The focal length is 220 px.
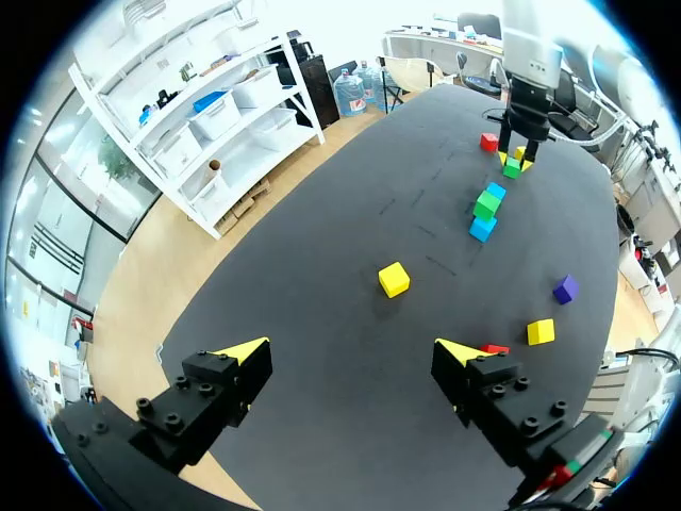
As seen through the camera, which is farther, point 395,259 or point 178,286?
point 178,286

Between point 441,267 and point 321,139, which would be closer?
point 441,267

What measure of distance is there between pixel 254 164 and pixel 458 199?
157.9 centimetres

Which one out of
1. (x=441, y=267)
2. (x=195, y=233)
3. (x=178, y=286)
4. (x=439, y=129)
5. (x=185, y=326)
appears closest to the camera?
(x=441, y=267)

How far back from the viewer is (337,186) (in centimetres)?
40.2

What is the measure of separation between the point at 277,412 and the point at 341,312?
17.7cm

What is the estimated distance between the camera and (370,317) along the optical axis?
0.953ft

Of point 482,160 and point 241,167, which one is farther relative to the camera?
point 241,167

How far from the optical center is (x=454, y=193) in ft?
1.148

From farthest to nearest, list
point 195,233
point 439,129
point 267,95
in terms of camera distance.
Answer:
point 195,233
point 267,95
point 439,129

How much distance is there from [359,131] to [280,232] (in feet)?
5.424

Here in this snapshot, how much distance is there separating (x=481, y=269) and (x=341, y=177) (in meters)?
0.300

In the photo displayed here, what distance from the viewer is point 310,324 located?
0.989 ft

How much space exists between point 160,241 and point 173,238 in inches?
11.68

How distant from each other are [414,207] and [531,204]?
23.9 centimetres

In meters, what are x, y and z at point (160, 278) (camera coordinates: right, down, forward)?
(-1.682, 0.160, 1.439)

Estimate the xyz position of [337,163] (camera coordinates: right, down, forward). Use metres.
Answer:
(-0.027, -0.200, 0.433)

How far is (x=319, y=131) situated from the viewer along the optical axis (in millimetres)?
1569

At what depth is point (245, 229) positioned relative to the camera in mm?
1431

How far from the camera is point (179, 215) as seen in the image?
1.732 metres

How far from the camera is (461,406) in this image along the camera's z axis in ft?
0.224

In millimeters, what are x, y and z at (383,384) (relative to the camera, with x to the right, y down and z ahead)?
(41, 157, 249)

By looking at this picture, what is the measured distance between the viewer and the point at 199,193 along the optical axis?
1.144m
